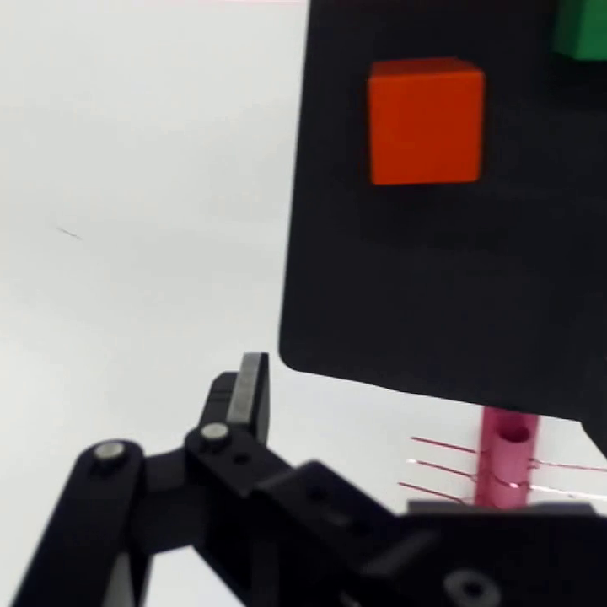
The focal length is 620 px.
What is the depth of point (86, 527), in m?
0.09
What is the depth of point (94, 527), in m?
0.09
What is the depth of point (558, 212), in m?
0.40
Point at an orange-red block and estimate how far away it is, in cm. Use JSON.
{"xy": [426, 91], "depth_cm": 27.0}
